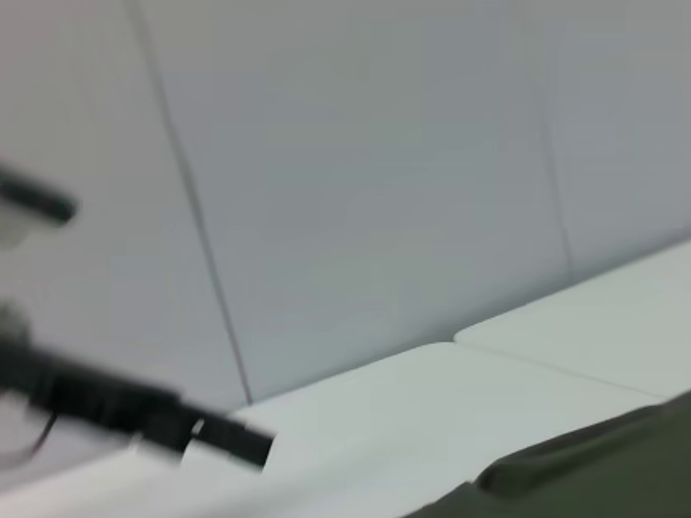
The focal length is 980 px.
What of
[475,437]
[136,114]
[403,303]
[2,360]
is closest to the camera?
[2,360]

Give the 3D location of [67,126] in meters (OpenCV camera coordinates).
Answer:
(-0.230, -0.110, 0.841)

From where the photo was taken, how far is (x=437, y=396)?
82.8cm

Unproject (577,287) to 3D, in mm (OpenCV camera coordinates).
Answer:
(251, 31, 1059)

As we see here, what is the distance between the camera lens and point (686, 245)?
3.675ft

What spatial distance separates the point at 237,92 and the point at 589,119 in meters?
0.400

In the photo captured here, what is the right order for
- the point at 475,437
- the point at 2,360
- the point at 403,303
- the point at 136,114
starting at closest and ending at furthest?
the point at 2,360
the point at 475,437
the point at 136,114
the point at 403,303

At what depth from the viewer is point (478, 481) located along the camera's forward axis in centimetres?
61.4

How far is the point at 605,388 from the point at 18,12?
552 mm

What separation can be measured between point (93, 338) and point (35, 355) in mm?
308

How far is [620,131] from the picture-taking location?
1.093 m

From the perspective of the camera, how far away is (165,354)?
0.892 m

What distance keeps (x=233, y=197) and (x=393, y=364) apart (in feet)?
0.722

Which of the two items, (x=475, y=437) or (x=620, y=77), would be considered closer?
(x=475, y=437)

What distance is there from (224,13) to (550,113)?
0.366 meters

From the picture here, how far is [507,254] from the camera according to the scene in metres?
1.046

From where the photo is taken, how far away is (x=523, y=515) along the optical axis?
56.1cm

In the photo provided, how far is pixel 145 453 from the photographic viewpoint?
33.49 inches

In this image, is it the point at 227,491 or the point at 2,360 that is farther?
the point at 227,491

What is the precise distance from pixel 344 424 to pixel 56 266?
10.94 inches

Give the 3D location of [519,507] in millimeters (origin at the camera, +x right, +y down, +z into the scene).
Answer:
(102, 146, 573)

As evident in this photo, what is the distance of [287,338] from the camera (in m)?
0.942

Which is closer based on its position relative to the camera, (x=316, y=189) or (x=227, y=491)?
(x=227, y=491)
